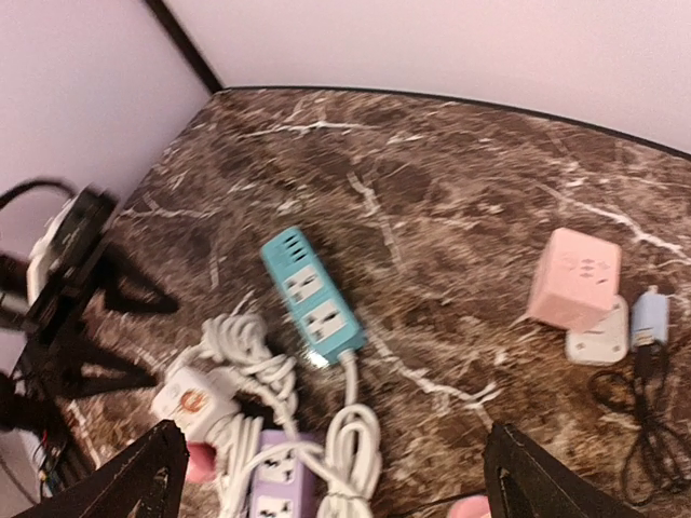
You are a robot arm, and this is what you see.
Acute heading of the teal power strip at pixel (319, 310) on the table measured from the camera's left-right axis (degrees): 61
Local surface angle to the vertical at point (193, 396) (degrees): 78
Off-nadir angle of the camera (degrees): 35
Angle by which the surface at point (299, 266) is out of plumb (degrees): 90
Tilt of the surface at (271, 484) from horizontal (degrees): 2
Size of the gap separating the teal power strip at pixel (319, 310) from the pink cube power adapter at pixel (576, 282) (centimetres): 14.9
